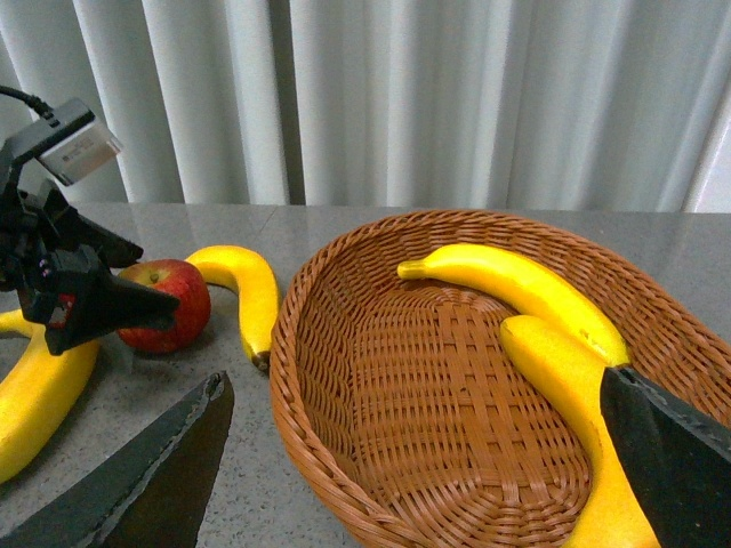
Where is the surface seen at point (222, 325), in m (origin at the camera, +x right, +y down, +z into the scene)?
(-0.123, 0.040, 0.390)

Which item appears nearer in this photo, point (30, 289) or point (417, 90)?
point (30, 289)

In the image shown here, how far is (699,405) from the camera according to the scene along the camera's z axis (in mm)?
263

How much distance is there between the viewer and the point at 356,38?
0.568 m

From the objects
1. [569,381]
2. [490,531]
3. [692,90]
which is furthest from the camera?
[692,90]

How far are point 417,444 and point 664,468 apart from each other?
0.644 ft

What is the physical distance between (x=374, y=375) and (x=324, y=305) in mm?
62

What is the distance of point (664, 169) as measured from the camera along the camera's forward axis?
59.7 cm

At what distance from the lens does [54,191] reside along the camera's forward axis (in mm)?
286

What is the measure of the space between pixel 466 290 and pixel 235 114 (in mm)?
427

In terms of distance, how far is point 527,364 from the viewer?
0.297m

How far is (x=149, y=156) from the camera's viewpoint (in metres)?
0.640

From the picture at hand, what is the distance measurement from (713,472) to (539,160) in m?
0.615

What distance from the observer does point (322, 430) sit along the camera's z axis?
0.243 meters

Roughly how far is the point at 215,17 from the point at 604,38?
475mm

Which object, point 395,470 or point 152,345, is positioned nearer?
point 395,470

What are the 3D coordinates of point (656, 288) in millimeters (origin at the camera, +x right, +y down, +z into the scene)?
(210, 6, 327)

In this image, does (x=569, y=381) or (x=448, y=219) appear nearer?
(x=569, y=381)

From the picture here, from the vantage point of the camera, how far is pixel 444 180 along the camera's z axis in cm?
65.7

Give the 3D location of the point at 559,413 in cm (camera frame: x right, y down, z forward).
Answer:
(12.0, 8.4, 28.1)

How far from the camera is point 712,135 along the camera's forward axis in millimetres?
557

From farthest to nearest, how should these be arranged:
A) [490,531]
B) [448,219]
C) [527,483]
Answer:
[448,219]
[527,483]
[490,531]

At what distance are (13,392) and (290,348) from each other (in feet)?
0.562
